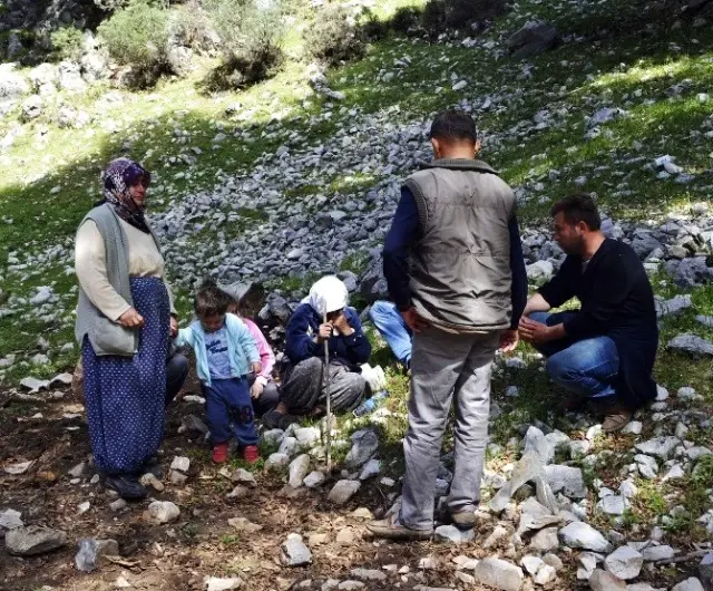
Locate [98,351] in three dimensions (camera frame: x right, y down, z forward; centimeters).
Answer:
(-195, 42, 533)

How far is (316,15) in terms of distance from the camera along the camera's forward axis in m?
18.2

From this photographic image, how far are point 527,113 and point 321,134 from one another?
431 cm

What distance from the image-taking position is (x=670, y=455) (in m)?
4.79

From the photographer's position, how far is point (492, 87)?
1420 cm

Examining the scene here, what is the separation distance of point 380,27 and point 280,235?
9313mm

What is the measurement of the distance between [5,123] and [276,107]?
25.6 ft

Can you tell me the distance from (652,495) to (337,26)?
15177 millimetres

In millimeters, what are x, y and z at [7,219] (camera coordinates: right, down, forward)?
(-7072, -1545, 14297)

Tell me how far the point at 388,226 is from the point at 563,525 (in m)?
6.36

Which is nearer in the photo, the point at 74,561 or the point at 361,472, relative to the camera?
the point at 74,561

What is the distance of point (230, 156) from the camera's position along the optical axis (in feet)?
48.6

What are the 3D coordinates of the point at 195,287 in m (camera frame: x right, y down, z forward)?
(-2.33, -0.12, 10.22)

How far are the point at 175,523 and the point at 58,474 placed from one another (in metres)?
1.46

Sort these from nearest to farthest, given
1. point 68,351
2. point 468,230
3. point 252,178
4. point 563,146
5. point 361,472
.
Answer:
point 468,230, point 361,472, point 68,351, point 563,146, point 252,178

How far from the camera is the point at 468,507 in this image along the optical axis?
458 cm

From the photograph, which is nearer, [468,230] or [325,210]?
[468,230]

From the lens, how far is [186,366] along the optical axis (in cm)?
644

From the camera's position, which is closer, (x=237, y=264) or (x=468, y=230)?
(x=468, y=230)

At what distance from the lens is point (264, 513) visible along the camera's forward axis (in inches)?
209

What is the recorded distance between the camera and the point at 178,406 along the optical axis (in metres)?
7.39

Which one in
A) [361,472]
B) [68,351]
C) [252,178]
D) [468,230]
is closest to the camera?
[468,230]

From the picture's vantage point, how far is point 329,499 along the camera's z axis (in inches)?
212
